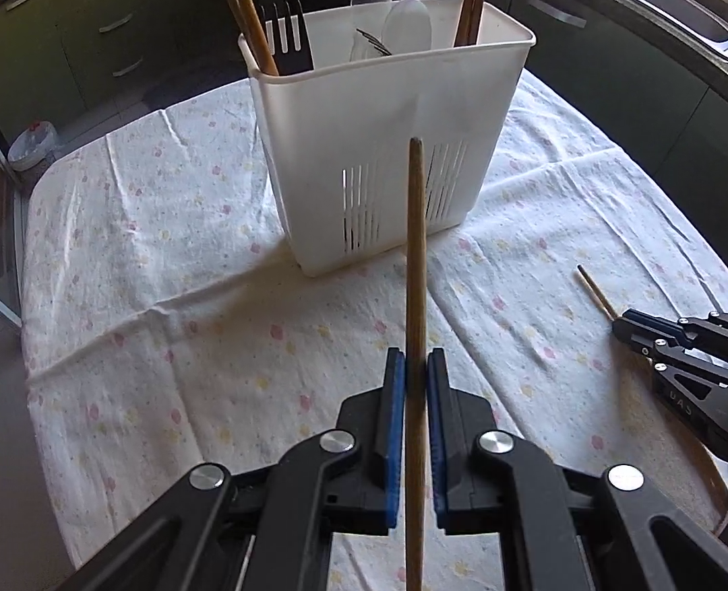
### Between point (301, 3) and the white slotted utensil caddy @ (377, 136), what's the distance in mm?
1426 millimeters

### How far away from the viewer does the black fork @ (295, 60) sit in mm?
179 millimeters

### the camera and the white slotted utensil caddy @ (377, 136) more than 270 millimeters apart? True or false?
false

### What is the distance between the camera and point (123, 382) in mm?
243 millimeters

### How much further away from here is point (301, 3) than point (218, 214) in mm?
904 millimeters

